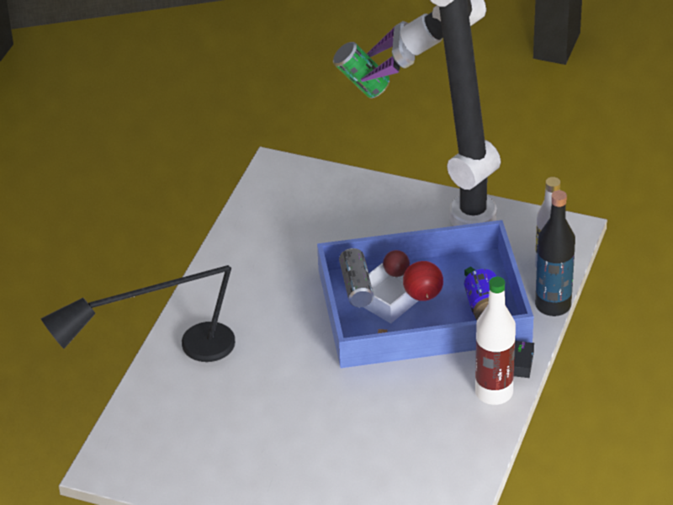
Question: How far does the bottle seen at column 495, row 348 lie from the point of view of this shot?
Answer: approx. 13.8 ft

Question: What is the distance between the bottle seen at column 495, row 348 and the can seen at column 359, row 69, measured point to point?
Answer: approx. 2.6 ft

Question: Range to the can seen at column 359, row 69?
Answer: approx. 15.4 ft

